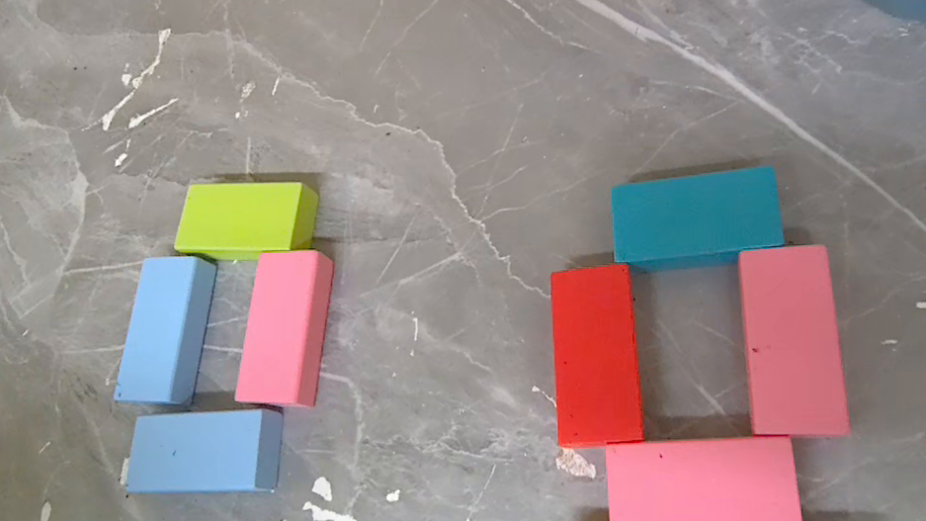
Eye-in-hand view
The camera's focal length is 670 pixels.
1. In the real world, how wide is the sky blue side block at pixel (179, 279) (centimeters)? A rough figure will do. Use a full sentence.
The true width of the sky blue side block at pixel (179, 279) is 3cm.
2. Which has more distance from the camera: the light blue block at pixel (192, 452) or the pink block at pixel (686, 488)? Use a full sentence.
Between the light blue block at pixel (192, 452) and the pink block at pixel (686, 488), the one that lies farther from the camera is the light blue block.
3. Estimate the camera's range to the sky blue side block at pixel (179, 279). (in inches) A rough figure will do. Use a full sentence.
Along the camera's viewing axis, the sky blue side block at pixel (179, 279) is 12in out.
